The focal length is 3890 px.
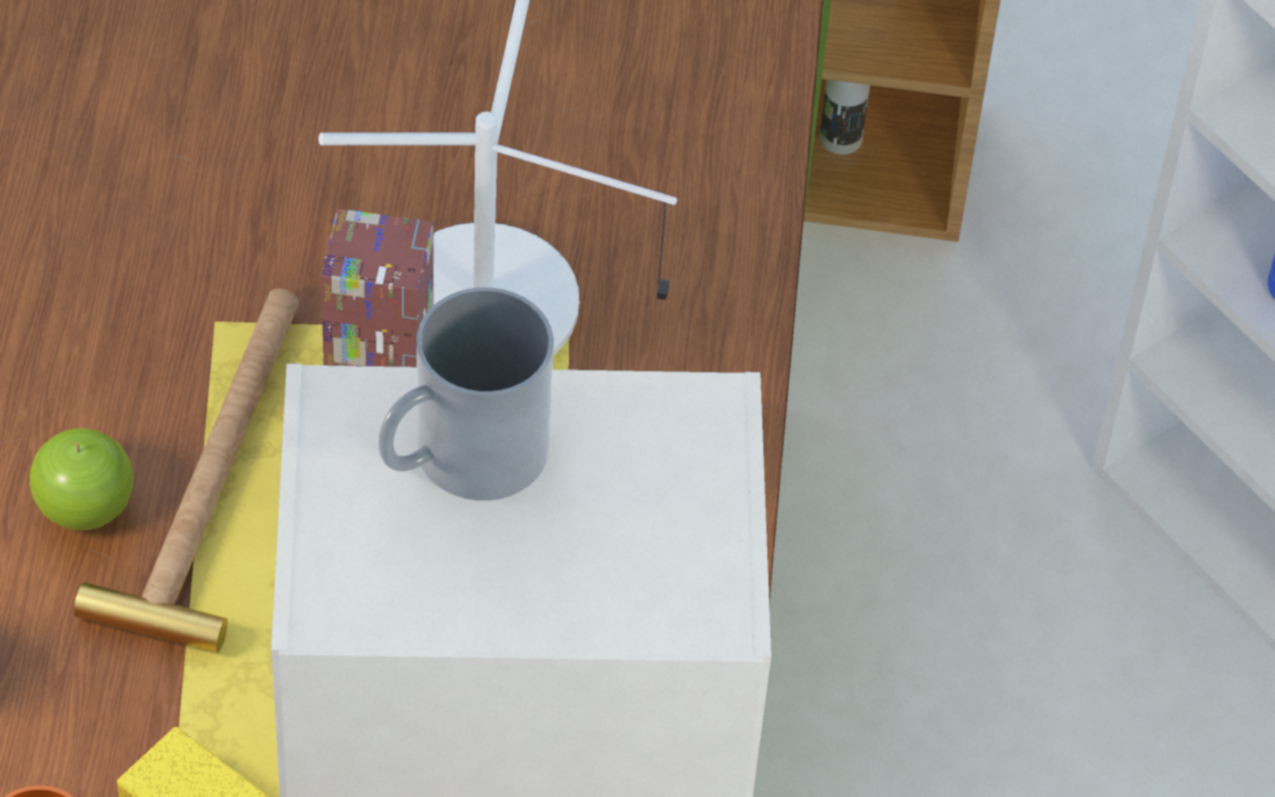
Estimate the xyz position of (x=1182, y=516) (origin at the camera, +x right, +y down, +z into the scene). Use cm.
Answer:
(54.8, 11.9, 391.5)

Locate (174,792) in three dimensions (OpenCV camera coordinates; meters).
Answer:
(-0.327, 0.279, 2.753)

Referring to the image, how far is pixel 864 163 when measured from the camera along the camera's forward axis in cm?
417.8

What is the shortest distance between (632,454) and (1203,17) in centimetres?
111.4

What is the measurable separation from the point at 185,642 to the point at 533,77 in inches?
24.67

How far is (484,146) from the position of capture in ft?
9.554

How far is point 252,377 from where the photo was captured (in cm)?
299.4

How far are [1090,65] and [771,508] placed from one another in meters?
1.455

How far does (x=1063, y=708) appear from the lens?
379.0cm

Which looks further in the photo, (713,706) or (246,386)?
(246,386)

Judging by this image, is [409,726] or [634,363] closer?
[409,726]

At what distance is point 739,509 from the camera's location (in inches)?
97.26

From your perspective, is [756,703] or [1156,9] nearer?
[756,703]

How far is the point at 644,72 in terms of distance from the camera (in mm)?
3234

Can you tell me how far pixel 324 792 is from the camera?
2520 mm

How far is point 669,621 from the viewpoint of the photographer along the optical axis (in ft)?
7.930

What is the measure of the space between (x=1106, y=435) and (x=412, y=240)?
48.96 inches
